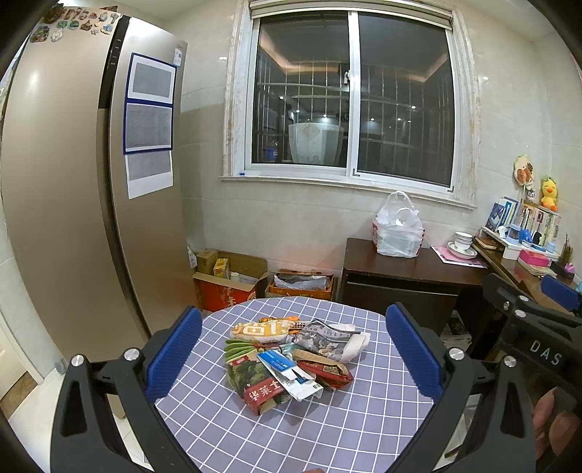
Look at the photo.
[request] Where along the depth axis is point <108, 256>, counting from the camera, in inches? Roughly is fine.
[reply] 25 inches.
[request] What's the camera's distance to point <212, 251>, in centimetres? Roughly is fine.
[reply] It's roughly 148 centimetres from the lens.
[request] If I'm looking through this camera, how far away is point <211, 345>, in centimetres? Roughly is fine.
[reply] It's roughly 43 centimetres from the lens.
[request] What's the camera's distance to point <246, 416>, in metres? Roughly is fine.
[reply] I'd estimate 0.28 metres.
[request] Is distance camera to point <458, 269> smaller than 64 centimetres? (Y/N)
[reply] N
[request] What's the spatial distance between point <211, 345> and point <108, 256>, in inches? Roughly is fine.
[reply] Around 23 inches, point to point.
